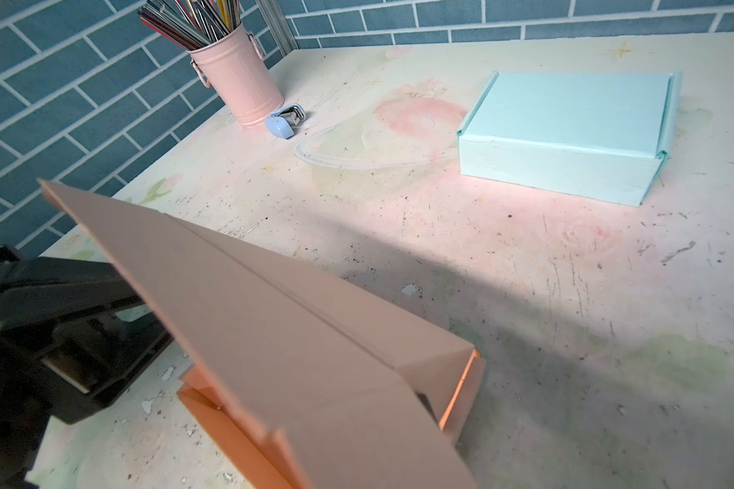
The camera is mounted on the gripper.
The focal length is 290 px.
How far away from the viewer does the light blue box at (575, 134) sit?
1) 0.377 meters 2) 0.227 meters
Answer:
2
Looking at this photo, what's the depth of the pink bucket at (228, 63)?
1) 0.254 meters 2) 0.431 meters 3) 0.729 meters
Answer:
2
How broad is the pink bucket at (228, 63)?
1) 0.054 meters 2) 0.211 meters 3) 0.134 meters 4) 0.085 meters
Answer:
4
